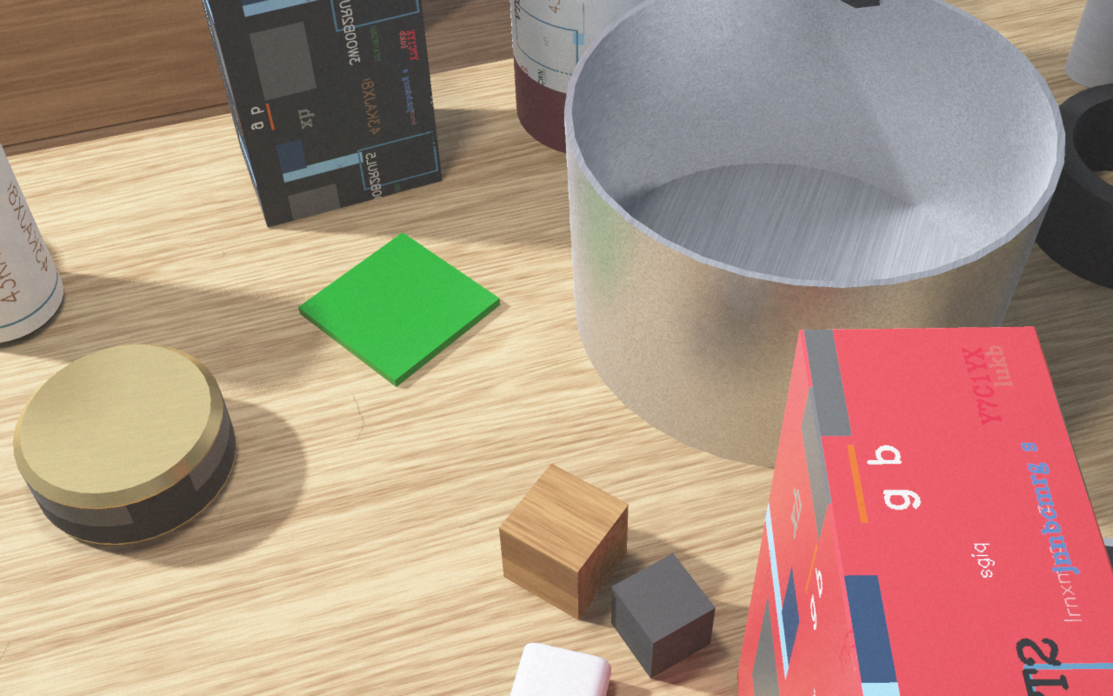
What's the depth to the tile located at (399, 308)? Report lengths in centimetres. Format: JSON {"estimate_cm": 61.2}
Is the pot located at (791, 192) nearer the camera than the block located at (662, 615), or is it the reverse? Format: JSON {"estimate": "block"}
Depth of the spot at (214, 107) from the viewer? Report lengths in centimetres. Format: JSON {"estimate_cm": 200.2}
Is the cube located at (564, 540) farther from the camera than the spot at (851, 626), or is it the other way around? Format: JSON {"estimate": "cube located at (564, 540)"}
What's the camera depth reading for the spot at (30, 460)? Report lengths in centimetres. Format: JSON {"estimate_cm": 52.1}
